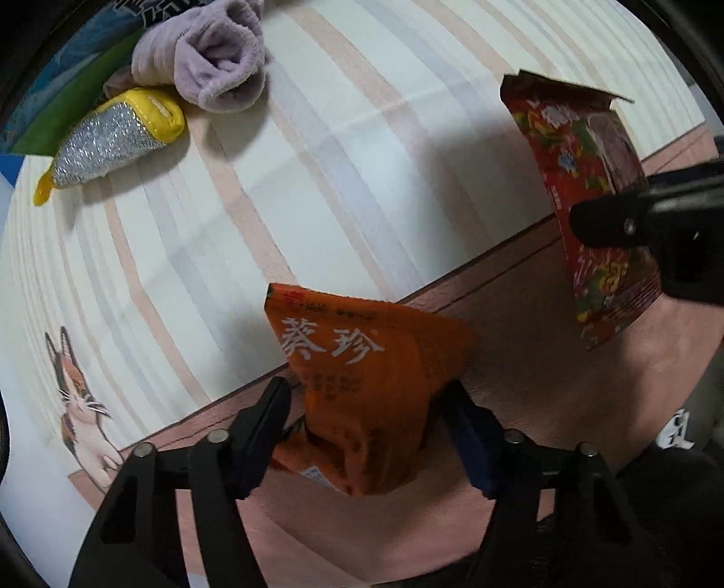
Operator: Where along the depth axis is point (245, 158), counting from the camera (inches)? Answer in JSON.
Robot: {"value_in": 5.0}
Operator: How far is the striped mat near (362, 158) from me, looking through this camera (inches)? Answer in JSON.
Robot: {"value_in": 4.8}
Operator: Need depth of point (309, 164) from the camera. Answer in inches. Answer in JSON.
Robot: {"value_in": 4.9}
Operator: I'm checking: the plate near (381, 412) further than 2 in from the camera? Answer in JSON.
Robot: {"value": null}
